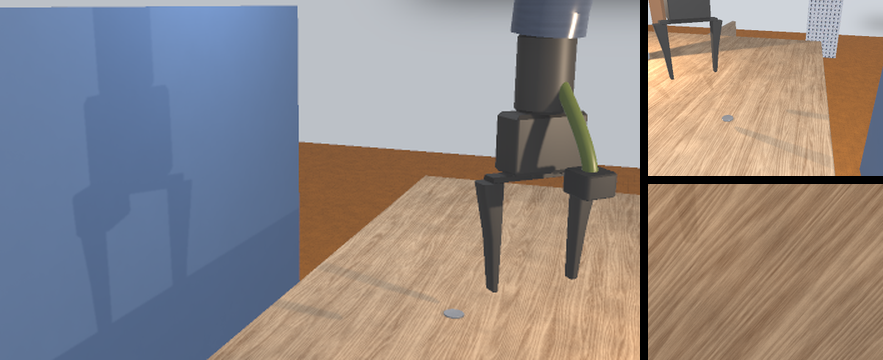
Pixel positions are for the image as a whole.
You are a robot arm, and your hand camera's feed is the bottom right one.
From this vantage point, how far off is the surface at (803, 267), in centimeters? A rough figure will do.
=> 18 cm
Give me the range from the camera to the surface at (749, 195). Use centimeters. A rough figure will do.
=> 18 cm
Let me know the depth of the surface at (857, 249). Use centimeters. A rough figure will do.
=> 18 cm
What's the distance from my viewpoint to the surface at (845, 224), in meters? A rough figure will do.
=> 0.18 m
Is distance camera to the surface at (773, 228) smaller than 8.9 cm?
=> No
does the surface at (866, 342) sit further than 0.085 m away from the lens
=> Yes
